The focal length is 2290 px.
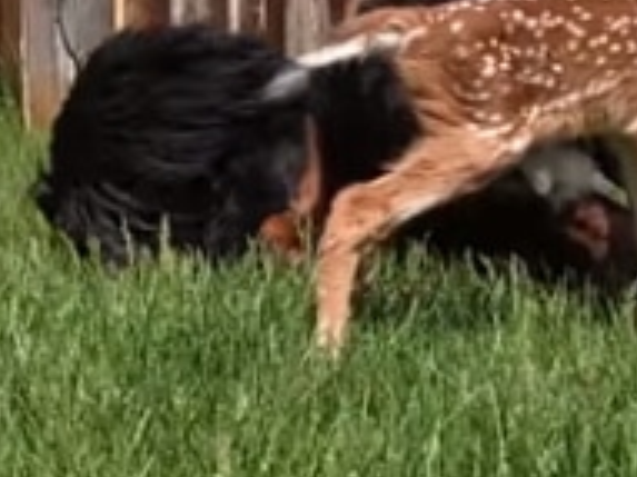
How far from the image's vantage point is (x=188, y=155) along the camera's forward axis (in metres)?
5.07

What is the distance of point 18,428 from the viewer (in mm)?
3161

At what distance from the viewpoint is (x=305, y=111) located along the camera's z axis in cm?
490

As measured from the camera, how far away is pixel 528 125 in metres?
3.80

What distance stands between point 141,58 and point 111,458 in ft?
7.71

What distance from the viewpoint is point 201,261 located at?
4586 millimetres

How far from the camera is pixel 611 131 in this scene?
155 inches

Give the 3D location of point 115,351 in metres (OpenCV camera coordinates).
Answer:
(-0.33, 0.18, 3.74)

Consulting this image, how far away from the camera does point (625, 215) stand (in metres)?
4.57

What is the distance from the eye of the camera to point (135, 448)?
9.97ft

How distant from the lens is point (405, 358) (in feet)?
12.0

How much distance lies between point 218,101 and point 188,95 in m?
0.09

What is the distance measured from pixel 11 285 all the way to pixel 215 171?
799 millimetres

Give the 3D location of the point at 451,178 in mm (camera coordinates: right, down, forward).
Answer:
(220, -99, 3773)

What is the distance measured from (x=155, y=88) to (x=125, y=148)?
15 centimetres

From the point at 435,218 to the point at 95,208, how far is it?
84 cm

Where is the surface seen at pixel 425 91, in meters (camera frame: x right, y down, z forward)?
(0.18, -0.24, 3.77)

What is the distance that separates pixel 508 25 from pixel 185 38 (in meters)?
1.55
